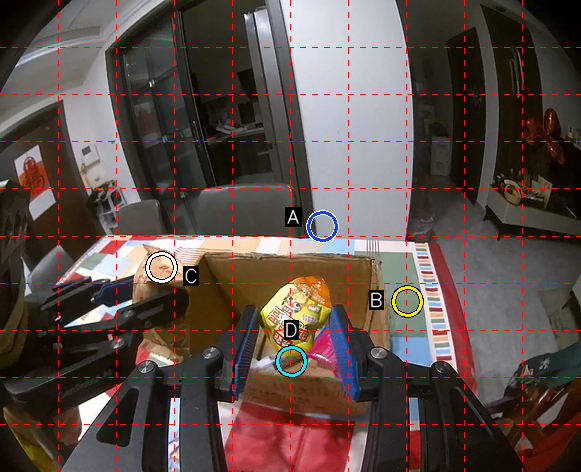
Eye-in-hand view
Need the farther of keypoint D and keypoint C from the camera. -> Keypoint D
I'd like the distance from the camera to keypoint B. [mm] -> 357 mm
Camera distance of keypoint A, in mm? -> 1445 mm
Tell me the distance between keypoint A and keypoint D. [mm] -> 1209 mm
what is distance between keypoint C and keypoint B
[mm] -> 376 mm
